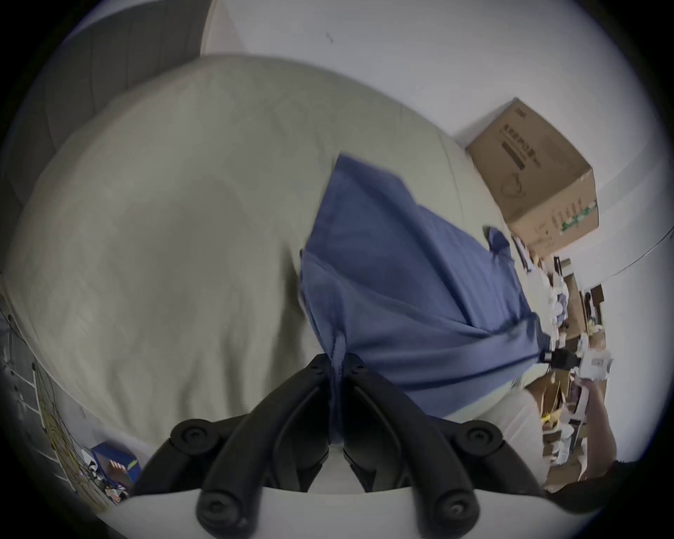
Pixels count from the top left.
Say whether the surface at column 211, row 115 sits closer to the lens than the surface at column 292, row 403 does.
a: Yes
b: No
b
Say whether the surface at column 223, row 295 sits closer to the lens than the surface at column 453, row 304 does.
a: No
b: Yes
b
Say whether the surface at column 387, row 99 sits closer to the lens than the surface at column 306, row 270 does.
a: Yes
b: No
b
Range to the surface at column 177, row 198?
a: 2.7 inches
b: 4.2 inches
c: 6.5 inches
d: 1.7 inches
c
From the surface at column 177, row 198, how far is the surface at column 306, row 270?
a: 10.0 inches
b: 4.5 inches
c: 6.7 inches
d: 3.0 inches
c
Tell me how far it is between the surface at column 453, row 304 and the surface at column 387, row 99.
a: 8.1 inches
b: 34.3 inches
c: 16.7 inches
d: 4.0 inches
b
